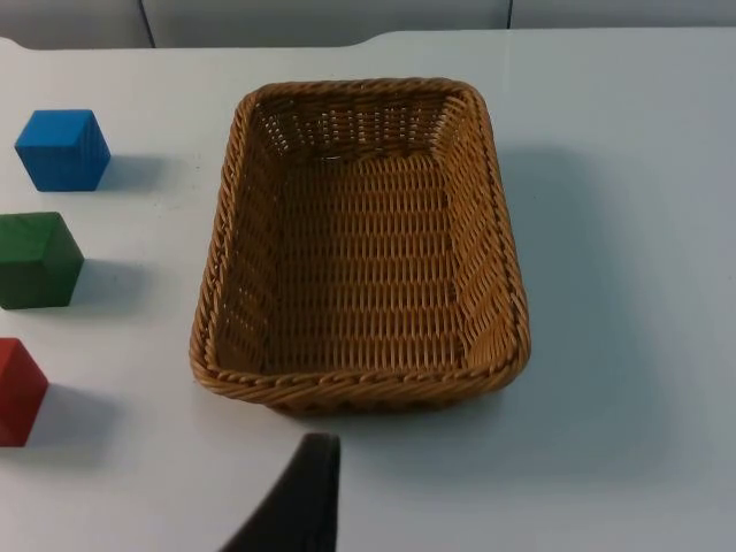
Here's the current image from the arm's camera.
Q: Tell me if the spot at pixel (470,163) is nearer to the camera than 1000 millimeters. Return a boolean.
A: true
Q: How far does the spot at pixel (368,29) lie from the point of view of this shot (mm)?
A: The spot at pixel (368,29) is at a depth of 798 millimeters.
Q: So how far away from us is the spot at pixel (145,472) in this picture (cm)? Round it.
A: Seen from the camera, the spot at pixel (145,472) lies at a depth of 43 centimeters.
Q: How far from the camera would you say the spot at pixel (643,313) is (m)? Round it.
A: The z-distance from the camera to the spot at pixel (643,313) is 0.49 meters.
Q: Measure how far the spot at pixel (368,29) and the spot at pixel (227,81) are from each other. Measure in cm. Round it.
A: In the real scene, the spot at pixel (368,29) and the spot at pixel (227,81) are separated by 19 centimeters, point to point.
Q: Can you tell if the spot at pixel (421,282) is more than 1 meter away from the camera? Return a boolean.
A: false
